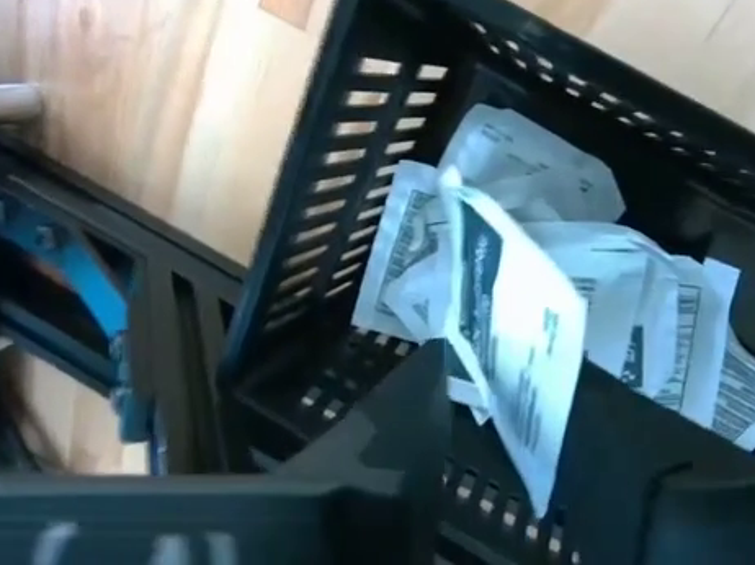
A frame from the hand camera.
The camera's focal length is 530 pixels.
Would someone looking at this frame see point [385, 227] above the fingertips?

Yes.

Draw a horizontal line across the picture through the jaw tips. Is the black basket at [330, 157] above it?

Yes.

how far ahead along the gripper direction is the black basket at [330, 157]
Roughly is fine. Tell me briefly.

Roughly 16 mm.

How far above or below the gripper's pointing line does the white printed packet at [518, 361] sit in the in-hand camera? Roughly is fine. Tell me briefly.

Jog 9 mm up.

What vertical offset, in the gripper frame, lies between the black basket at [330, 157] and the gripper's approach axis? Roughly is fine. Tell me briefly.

Estimate: 41 mm up.

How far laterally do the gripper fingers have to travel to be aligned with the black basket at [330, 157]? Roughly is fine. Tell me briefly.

35 mm left to line up with the black basket at [330, 157].

